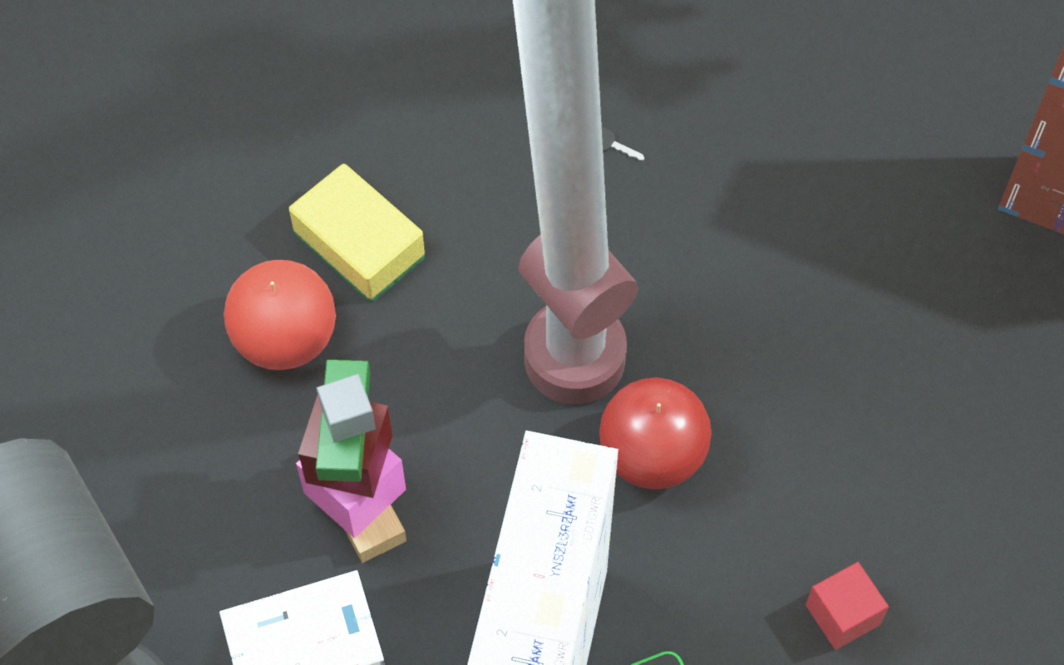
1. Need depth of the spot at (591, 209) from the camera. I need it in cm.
Roughly 123 cm
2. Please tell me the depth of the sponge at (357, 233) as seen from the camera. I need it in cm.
Roughly 148 cm
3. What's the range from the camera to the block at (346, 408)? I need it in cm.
Roughly 126 cm
